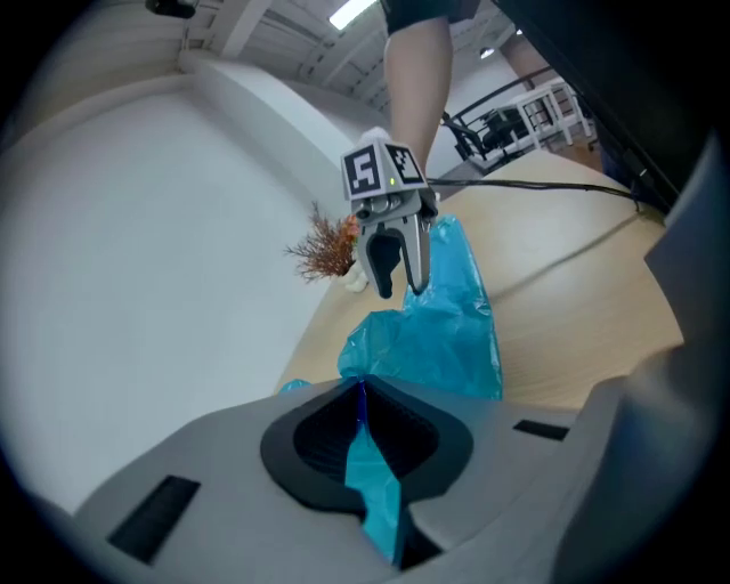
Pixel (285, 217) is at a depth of 32.7 inches.
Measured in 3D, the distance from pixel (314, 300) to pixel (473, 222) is 27.7 inches.
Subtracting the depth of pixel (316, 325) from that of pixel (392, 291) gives -10.1 inches.
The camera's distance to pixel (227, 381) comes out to 18.2 inches.
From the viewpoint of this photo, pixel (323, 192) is 38.4 inches away.
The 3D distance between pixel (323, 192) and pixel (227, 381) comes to 42.6 inches.
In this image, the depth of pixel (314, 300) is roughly 31.6 inches.
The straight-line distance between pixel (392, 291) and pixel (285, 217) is 28.6 inches.
